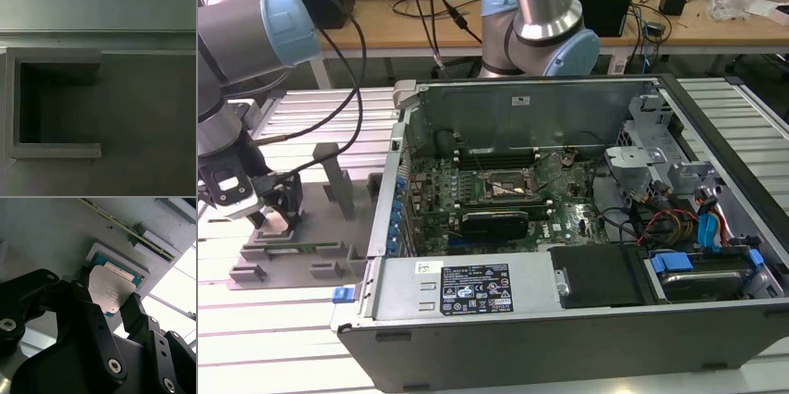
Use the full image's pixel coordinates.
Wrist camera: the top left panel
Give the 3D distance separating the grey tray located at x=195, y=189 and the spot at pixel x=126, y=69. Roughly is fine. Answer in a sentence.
The 3D distance between the grey tray located at x=195, y=189 and the spot at pixel x=126, y=69 comes to 61 mm.
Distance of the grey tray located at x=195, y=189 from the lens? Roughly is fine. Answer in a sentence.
The grey tray located at x=195, y=189 sits 171 mm from the camera.
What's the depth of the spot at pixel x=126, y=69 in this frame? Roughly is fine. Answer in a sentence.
The distance between the lens and the spot at pixel x=126, y=69 is 177 mm.
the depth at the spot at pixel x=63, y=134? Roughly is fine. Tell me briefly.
The depth of the spot at pixel x=63, y=134 is 170 mm.
